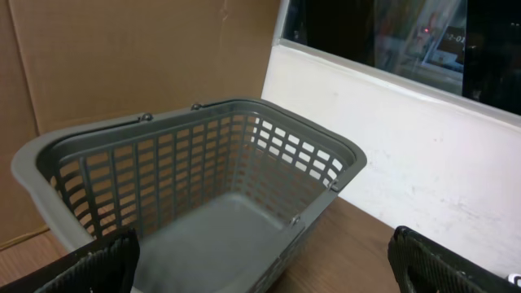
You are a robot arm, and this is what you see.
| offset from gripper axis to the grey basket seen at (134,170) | Left: 20.3 cm, then down: 14.5 cm. |
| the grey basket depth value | 41.7 cm. |
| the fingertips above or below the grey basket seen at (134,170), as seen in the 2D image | Below. |
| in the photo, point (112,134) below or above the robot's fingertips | Above. |
